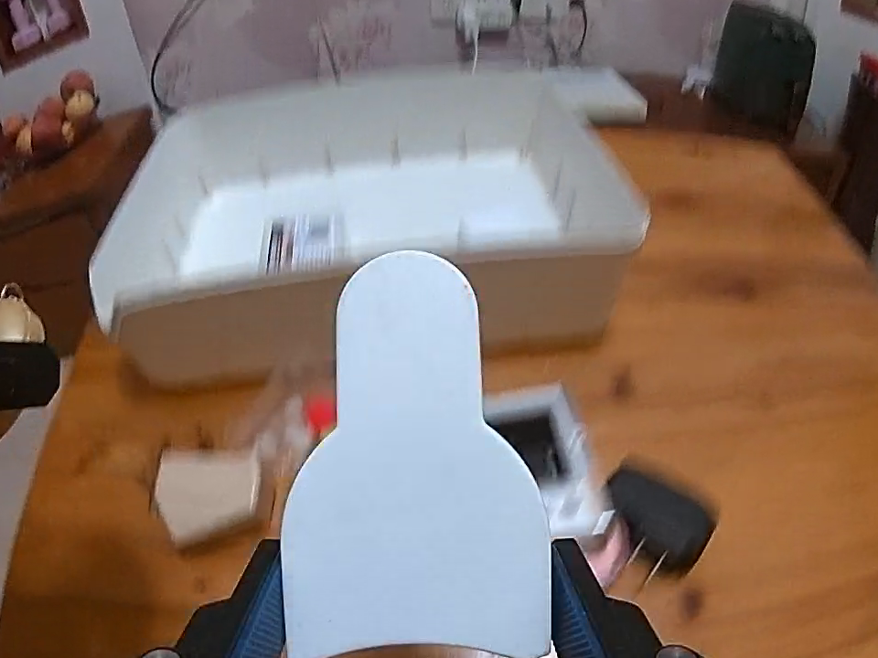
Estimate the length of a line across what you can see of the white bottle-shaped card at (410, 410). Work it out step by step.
Real size ≈ 7.7 cm
Endpoints: (406, 251), (418, 644)
Size in the image = √((418 − 406)² + (644 − 251)²) = 393 px
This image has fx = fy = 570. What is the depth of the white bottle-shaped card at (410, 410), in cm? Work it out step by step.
Depth = focal length × real size ÷ size in the image = 570 × 7.7 ÷ 393 = 11.2 cm
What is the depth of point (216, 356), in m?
0.303
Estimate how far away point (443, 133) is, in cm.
43.4
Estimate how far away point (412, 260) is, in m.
0.112
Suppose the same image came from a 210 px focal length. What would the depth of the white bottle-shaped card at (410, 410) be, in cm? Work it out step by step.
Depth = focal length × real size ÷ size in the image = 210 × 7.7 ÷ 393 = 4.1 cm
